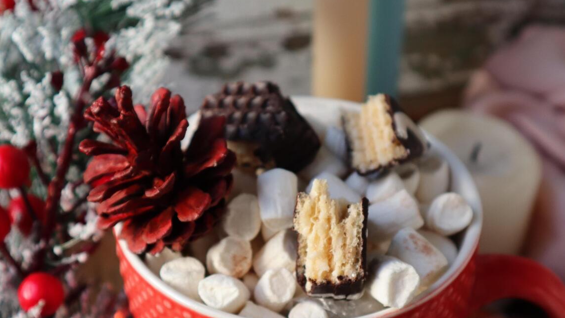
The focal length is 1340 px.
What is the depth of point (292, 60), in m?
0.539
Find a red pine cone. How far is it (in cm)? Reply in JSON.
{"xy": [156, 171], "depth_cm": 34.0}
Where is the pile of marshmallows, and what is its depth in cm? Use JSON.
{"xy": [271, 240], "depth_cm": 34.6}
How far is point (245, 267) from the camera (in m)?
0.343
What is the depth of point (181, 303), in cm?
33.4
